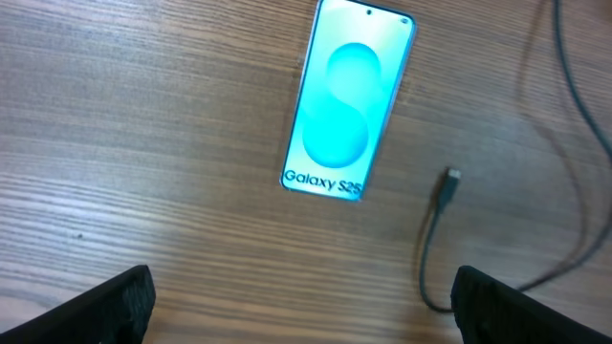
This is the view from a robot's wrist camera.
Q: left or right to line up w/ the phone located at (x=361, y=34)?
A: right
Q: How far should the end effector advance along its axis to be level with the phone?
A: 166 mm
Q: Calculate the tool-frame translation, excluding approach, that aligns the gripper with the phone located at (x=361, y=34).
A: right: 39 mm; up: 64 mm
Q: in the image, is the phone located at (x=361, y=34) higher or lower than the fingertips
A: higher
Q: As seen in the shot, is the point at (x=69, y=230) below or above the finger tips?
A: above
